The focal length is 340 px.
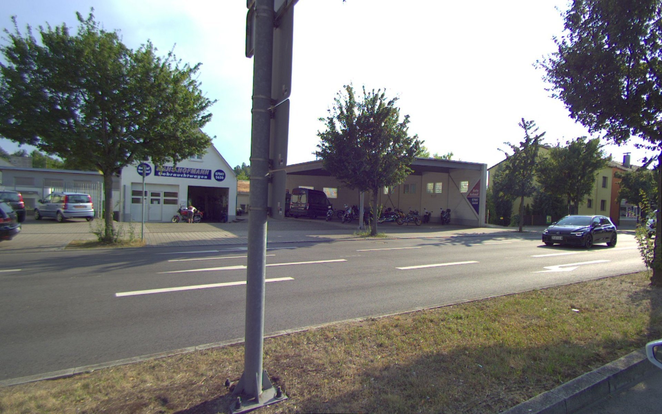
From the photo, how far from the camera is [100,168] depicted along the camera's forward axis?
39.8ft

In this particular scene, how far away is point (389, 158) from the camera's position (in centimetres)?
1813

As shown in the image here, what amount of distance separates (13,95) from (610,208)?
2283 inches

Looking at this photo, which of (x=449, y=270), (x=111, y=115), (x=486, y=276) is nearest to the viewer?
(x=486, y=276)

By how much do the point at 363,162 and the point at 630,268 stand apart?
1187 centimetres

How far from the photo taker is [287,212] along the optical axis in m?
34.2

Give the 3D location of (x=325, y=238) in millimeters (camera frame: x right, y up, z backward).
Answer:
(-390, -1315, -15746)

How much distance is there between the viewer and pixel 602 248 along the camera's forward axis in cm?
1370

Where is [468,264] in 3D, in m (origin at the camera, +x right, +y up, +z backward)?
(3.70, -1.44, -9.33)

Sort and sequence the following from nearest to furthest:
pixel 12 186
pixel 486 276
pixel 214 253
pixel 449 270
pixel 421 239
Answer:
pixel 486 276
pixel 449 270
pixel 214 253
pixel 421 239
pixel 12 186

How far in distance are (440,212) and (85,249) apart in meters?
25.7

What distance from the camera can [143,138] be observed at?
1319cm

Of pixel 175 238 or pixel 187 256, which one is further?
pixel 175 238

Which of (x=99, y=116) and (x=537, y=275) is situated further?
(x=99, y=116)

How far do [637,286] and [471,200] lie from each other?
24.6 metres

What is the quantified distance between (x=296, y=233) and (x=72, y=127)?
387 inches

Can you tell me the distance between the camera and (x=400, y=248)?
41.0 feet

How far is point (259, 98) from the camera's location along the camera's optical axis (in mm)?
2363

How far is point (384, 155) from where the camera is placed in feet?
59.1

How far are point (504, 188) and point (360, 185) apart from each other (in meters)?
13.0

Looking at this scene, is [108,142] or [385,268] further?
[108,142]

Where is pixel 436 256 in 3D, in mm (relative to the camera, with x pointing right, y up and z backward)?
(3274, -1441, -10770)

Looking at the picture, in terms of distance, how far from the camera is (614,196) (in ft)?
122
